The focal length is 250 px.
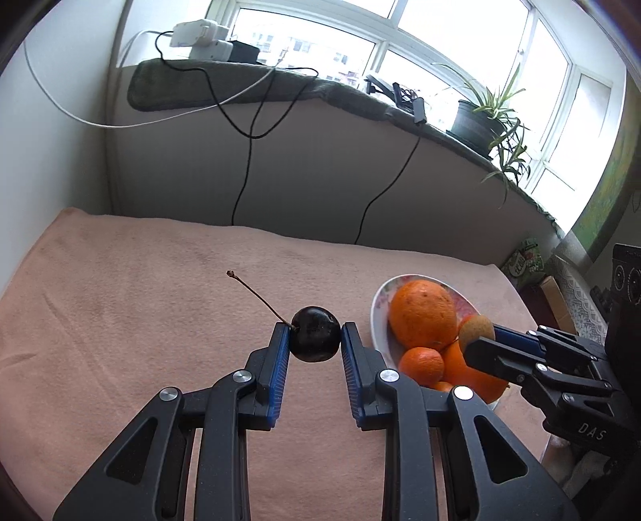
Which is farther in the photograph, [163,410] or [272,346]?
[272,346]

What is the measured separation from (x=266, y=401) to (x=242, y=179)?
367 mm

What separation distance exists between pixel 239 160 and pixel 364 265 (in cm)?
24.8

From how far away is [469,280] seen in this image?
14.65 inches

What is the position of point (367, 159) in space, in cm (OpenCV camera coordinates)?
(8.8, -18.3, 38.6)

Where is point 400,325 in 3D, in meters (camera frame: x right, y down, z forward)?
(0.074, 0.051, 0.199)

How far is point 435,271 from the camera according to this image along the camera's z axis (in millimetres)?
351

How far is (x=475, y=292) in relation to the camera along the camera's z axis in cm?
35.0

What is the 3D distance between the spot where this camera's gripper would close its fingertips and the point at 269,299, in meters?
0.104

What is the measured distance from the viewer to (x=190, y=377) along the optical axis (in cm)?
15.0

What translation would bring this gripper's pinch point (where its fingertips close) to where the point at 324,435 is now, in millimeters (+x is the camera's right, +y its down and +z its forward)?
(7, 88, 17)

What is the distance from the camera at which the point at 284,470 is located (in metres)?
0.121

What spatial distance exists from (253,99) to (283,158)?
108 mm

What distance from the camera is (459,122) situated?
1.517 ft

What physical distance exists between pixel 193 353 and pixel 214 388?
0.371 ft

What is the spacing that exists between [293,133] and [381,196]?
20.3cm

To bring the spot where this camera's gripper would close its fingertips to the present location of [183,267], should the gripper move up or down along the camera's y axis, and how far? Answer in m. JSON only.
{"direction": "up", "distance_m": 0.034}

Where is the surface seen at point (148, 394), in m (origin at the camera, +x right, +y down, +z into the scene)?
(-0.118, 0.091, 0.127)

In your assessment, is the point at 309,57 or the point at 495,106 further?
the point at 309,57

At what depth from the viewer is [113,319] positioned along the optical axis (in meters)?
0.152

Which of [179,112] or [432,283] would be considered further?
[179,112]

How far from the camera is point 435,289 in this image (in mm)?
204

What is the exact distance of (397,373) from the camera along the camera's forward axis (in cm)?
7.9

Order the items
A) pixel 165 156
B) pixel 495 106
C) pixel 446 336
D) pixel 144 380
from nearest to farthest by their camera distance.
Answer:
1. pixel 144 380
2. pixel 446 336
3. pixel 165 156
4. pixel 495 106

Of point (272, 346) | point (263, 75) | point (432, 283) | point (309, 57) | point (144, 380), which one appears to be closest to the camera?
point (272, 346)

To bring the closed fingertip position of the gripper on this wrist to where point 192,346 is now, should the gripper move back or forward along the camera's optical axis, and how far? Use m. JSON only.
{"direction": "forward", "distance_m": 0.037}

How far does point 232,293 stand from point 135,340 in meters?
0.099
